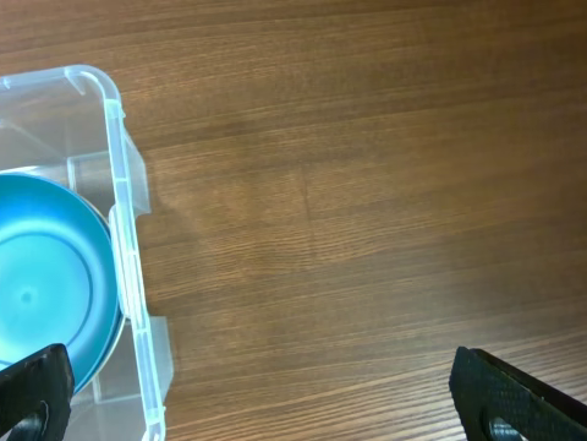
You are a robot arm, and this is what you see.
Does aligning the hand with the blue bowl at (7, 288) involve moving right?
No
if the hand moves 60 cm straight ahead, does it still fall short of the blue bowl at (7, 288)
No
